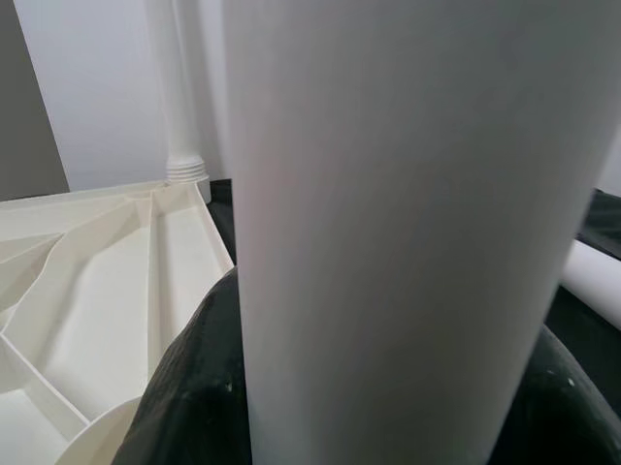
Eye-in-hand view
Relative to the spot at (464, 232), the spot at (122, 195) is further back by 369 mm.
